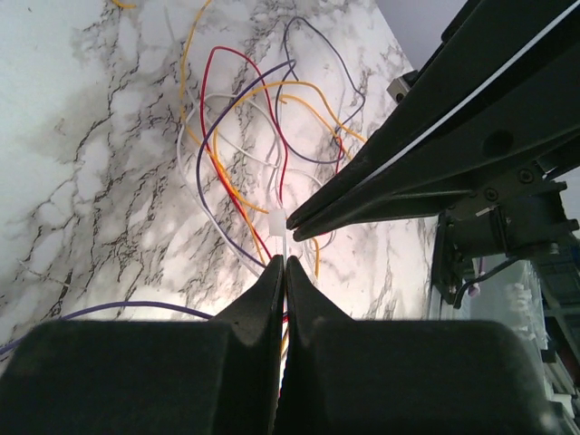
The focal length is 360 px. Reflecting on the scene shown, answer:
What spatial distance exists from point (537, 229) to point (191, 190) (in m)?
0.390

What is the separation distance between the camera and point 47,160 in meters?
0.166

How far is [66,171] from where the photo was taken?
0.560 feet

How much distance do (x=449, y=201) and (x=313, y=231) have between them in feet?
0.233

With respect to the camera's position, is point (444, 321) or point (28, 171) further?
point (28, 171)

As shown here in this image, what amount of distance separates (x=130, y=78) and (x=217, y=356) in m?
0.218

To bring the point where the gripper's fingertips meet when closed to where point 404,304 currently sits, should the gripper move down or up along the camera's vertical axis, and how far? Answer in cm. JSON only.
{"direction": "down", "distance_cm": 7.2}

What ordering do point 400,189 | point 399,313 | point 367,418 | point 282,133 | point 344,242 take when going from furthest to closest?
point 399,313, point 344,242, point 282,133, point 400,189, point 367,418

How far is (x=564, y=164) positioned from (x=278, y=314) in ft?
0.406

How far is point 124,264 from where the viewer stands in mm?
180

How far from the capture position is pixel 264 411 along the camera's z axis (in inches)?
2.57

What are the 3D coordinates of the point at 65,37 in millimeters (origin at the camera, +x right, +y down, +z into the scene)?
(-119, -96, 186)

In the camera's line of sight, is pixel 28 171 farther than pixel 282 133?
No

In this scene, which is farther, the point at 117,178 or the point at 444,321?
the point at 117,178

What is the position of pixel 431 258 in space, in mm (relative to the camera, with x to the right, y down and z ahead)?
(183, 51, 456)

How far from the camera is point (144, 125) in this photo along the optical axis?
20.7cm

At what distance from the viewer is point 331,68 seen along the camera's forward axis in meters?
0.386

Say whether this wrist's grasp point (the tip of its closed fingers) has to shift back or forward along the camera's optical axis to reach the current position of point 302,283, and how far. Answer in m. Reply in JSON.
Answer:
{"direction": "back", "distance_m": 0.039}

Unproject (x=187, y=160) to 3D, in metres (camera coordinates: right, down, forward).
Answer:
(-0.064, -0.036, 0.223)

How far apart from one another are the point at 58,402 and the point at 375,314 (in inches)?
12.82

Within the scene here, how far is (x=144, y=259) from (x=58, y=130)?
76 millimetres

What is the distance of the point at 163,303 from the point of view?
7.45 inches

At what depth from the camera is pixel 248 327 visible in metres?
0.076

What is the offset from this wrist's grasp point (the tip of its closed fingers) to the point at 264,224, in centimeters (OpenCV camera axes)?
(-1.2, -1.4, 10.7)

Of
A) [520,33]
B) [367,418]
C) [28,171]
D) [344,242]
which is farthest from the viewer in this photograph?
[344,242]

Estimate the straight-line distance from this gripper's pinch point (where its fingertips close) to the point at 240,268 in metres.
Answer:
0.087

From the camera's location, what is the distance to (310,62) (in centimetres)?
35.8
